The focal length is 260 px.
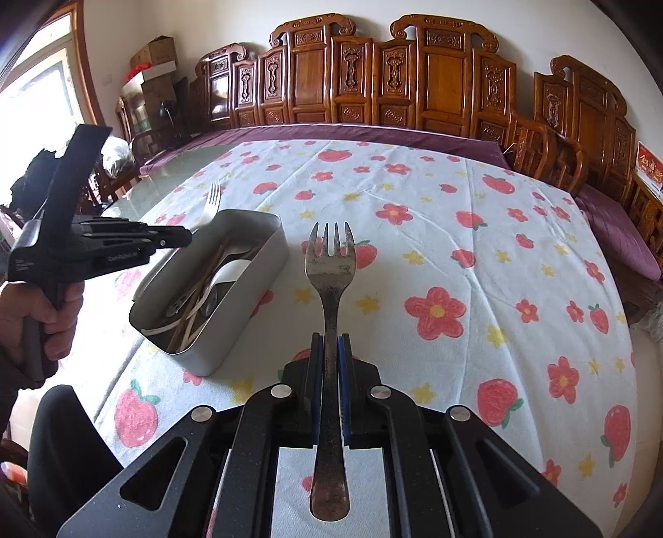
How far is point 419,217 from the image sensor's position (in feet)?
1.204

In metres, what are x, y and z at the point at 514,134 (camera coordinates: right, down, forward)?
(0.777, -0.612, 0.736)

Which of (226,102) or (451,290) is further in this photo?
(226,102)

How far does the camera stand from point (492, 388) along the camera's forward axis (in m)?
0.192

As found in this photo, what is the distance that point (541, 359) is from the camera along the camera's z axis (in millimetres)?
197

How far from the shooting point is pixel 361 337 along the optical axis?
24.8 centimetres

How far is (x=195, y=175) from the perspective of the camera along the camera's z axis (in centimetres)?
60.6

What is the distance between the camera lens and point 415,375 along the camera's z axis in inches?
8.45

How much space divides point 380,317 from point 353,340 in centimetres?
3.9

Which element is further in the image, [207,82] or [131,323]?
[207,82]

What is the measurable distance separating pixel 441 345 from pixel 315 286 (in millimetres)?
167

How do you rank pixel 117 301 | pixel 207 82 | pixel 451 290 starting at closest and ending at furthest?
pixel 451 290 → pixel 117 301 → pixel 207 82

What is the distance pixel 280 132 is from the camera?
3.719 feet

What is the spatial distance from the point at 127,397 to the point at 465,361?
38.0 cm

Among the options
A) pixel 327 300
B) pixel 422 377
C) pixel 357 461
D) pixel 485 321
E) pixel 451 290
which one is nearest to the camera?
pixel 327 300

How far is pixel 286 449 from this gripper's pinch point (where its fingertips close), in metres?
0.126

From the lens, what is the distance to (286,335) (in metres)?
0.258

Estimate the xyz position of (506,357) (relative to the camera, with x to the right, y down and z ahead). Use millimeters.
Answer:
(183, 81, 209)

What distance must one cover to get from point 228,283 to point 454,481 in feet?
0.983

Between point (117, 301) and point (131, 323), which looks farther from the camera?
point (117, 301)

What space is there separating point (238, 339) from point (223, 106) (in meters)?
1.774

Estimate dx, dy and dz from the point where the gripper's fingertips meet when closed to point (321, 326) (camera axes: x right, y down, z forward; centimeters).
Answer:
(-1.0, 1.2, 13.2)

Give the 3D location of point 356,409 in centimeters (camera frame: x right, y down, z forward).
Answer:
(0.8, 4.2, 7.4)

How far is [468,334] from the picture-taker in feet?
0.768

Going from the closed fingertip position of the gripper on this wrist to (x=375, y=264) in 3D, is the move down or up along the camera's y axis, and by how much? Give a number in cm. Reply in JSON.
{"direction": "up", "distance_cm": 5.5}

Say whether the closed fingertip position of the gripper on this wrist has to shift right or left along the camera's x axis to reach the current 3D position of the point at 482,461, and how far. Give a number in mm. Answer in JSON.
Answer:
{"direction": "right", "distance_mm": 37}

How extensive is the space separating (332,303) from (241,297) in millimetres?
154
